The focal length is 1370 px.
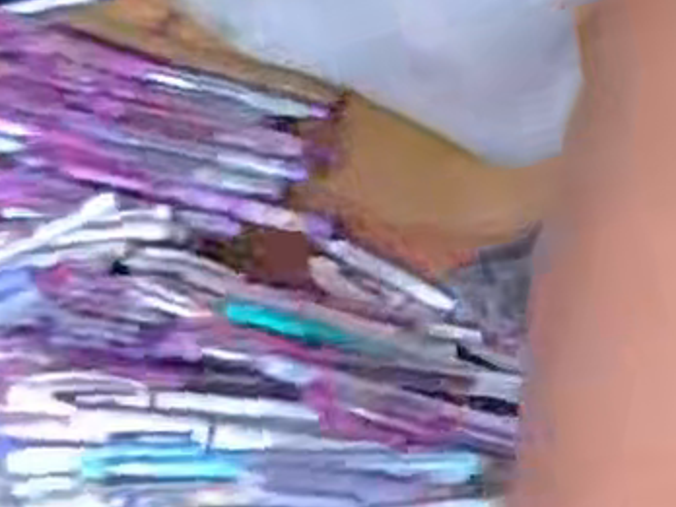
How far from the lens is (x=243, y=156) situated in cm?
61.4

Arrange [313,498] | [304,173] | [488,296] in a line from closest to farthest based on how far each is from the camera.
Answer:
[313,498] → [488,296] → [304,173]

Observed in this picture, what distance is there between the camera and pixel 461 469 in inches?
19.83

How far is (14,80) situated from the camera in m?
0.633

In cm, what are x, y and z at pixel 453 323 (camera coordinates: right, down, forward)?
(4.8, 2.9, 56.8)

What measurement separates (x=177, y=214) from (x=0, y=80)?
0.115 meters

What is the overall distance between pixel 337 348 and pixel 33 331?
114mm

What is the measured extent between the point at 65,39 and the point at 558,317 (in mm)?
433

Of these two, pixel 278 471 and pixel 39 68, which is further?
pixel 39 68

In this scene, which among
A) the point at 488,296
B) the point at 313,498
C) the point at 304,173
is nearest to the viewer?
the point at 313,498

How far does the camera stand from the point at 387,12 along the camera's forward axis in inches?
22.79

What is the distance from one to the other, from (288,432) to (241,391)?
2.3 cm

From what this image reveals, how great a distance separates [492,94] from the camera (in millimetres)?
572

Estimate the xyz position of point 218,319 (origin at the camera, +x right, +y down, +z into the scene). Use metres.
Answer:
(-0.046, 0.025, 0.529)

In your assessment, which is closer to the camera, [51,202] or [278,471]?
[278,471]

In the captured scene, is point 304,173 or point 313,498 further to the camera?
point 304,173

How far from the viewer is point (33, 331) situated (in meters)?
0.522

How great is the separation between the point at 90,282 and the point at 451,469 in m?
0.163

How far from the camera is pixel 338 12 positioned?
599 mm

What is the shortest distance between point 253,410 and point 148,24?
256mm

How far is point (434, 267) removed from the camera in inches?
23.29

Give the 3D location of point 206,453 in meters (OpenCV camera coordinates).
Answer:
(-0.047, 0.072, 0.494)

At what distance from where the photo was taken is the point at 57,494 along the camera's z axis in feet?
1.600
